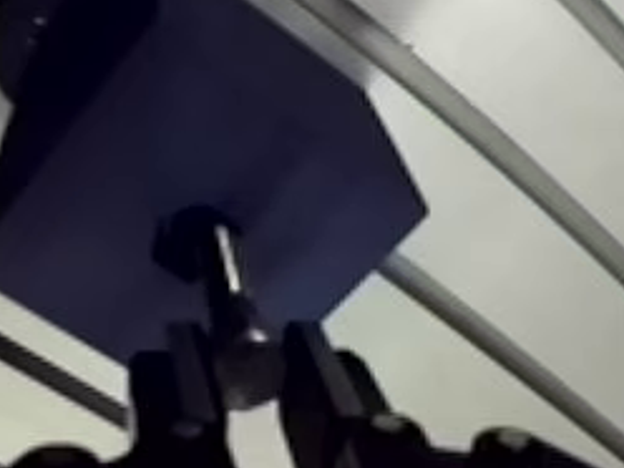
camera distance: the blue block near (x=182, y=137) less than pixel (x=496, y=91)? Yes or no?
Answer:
yes
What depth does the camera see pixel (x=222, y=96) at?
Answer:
195 mm
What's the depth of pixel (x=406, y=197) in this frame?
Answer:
214 mm
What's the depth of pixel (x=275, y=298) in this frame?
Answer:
220 mm
